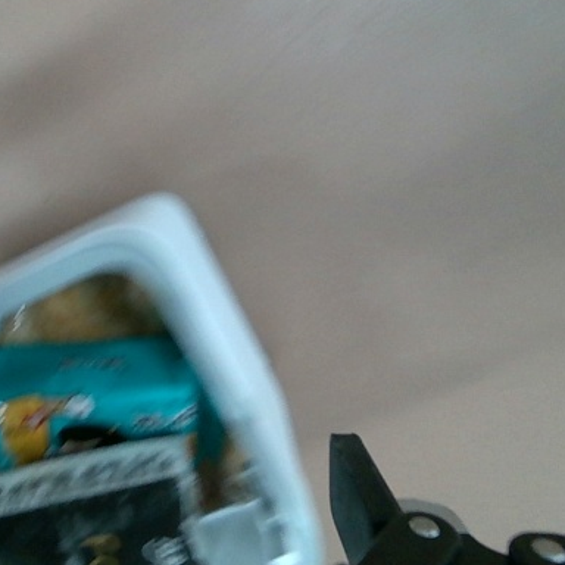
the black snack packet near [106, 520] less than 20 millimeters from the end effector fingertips No.
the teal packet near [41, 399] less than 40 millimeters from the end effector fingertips No.
